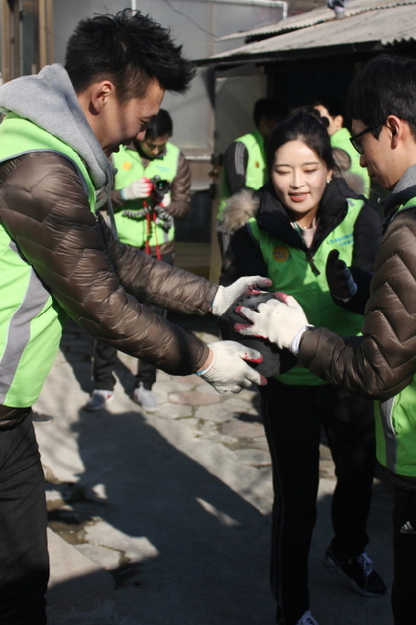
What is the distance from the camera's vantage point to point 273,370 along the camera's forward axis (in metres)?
2.64

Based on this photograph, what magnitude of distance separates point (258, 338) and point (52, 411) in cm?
372

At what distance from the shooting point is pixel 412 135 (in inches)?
86.1

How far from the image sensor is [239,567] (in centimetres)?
387

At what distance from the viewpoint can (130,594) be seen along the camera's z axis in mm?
3632

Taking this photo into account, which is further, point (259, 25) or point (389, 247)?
point (259, 25)

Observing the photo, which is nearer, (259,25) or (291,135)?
(291,135)

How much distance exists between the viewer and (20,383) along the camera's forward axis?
7.21 ft

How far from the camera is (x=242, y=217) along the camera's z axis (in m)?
3.15

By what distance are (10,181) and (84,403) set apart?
439 centimetres

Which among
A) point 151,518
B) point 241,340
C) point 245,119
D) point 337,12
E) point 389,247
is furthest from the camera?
point 245,119

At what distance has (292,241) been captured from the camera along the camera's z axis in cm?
305

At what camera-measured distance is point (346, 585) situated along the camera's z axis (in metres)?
3.71

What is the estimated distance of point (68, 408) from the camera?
6133 mm

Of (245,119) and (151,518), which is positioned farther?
(245,119)

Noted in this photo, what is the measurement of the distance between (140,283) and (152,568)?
1.67 meters

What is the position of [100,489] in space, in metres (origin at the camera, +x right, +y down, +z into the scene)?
(-0.63, 1.04, 4.77)

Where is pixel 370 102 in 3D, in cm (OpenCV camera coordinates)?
(46, -59, 223)

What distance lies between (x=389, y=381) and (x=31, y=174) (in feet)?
3.47

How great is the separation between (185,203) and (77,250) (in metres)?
4.56

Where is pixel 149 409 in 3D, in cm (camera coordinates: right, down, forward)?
(-45, 73, 614)

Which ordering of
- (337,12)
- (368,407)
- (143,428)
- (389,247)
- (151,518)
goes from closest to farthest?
(389,247)
(368,407)
(151,518)
(143,428)
(337,12)

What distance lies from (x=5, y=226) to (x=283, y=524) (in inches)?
66.6
